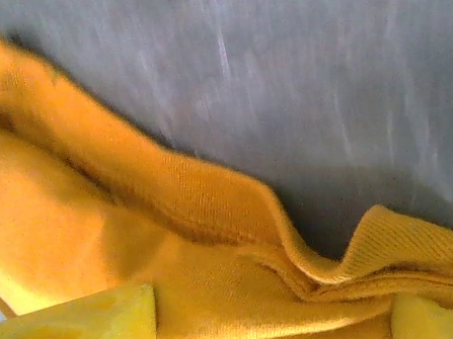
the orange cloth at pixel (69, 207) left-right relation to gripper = left
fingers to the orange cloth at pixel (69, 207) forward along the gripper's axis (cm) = 2.8
